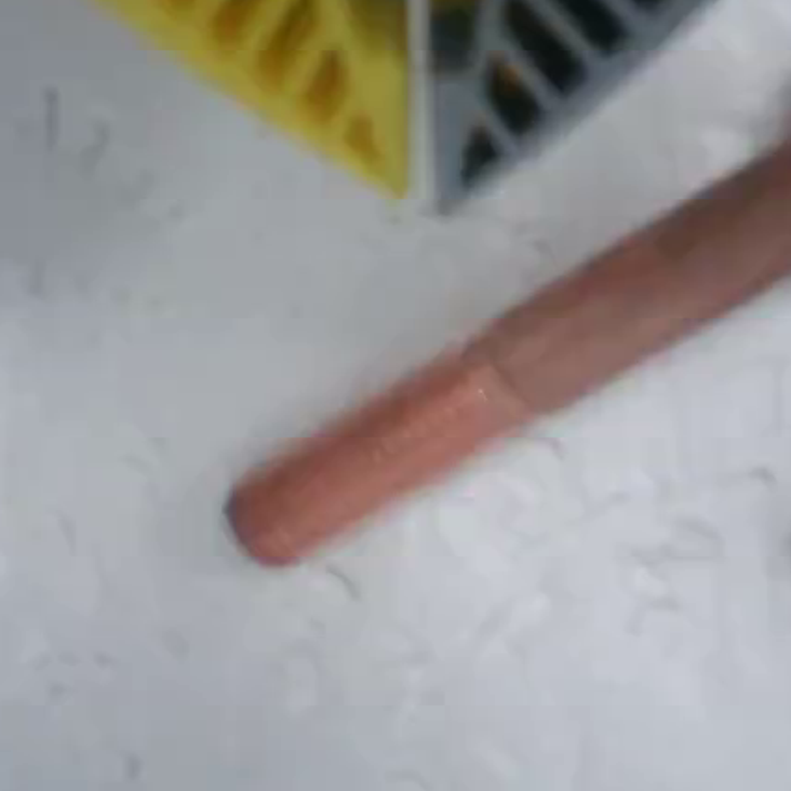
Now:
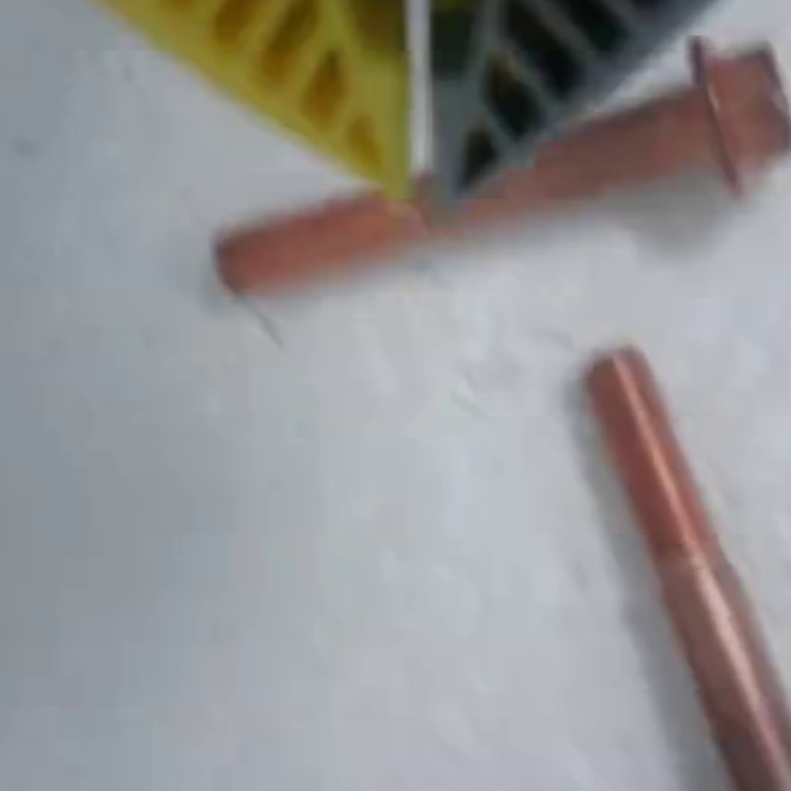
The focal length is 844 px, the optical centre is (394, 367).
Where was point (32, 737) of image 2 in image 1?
out of view
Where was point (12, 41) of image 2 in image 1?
out of view
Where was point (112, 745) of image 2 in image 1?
out of view
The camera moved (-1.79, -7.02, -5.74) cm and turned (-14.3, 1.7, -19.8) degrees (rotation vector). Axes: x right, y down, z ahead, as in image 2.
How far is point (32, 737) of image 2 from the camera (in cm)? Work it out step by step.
In image 1: out of view, so can't triangulate
Depth by eye ≈ 20.9 cm
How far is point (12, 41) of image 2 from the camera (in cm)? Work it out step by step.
In image 1: out of view, so can't triangulate
Depth by eye ≈ 22.2 cm
